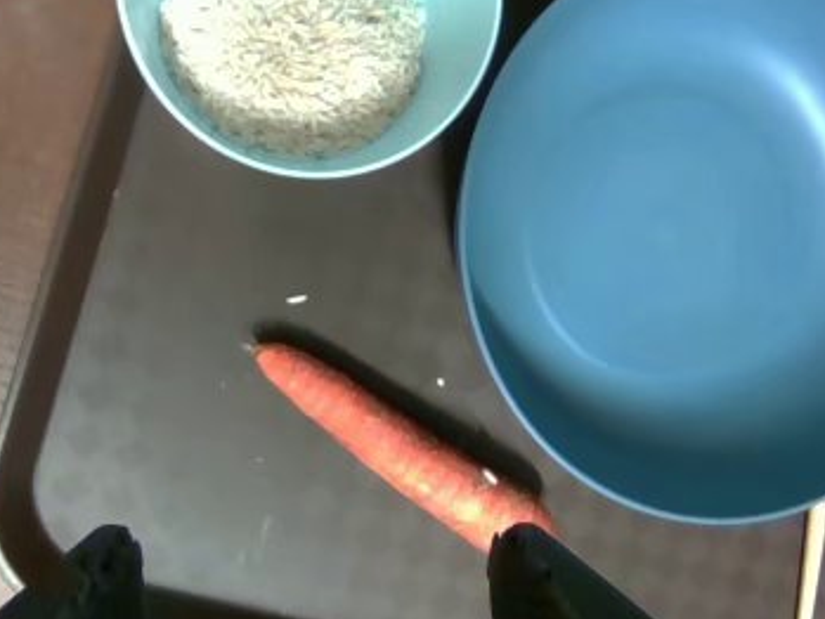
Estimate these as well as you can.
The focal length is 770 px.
Calculate the tool-frame translation, excluding approach, that aligns the gripper with the rice. Roughly is fine.
Correction is 1 cm left and 4 cm up.
how far r the fingers from the carrot
Roughly is fine.
That's about 18 cm.
What about the blue dish at <726, 213>, within 70 cm of the jaw tips? (yes/no)
yes
Say the depth of the rice. Roughly is fine.
Maybe 27 cm.
